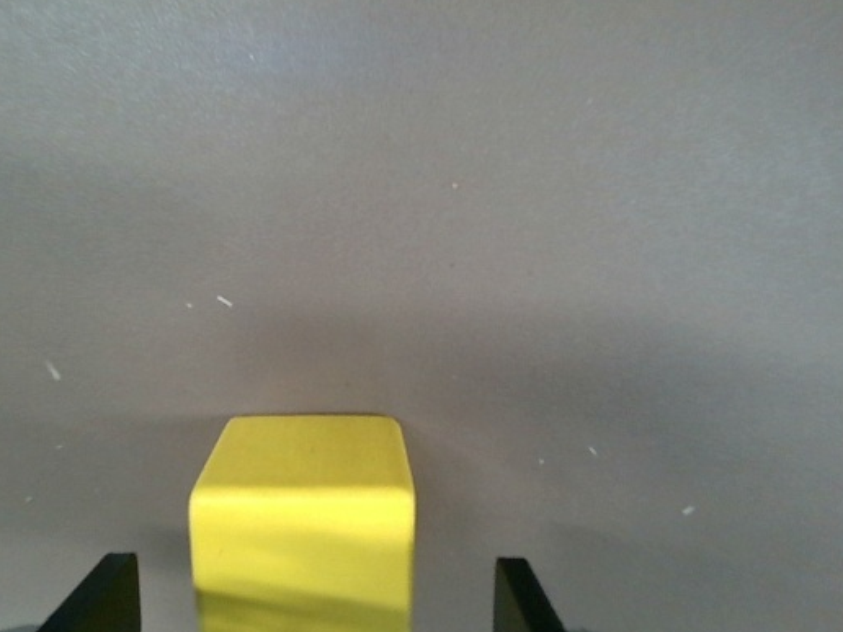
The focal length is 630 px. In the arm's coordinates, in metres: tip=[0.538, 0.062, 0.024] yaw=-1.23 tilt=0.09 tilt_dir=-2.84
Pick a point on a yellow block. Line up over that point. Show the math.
Yellow block: at (301, 510)
Going straight down, the gripper lands at: (323, 575)
Error right in the image ≈ -0.003 m
Error up in the image ≈ 0.029 m
Image right, in the arm's axes = (cos(yaw), sin(yaw)) = (cos(-1.23), sin(-1.23)) = (0.334, -0.942)
Image up, in the arm's axes = (-sin(yaw), cos(yaw)) = (0.942, 0.334)
Move = error right * image right + error up * image up = -0.003 * (0.334, -0.942) + 0.029 * (0.942, 0.334) = (0.026, 0.013) m
New position = tip + move = (0.538, 0.062) + (0.026, 0.013) = (0.564, 0.075) m
Length of the move = sqrt(0.026^2 + 0.013^2) = 0.029 m
Lined up before moving (within 0.02 m)? 0.029 >= 0.02, so no
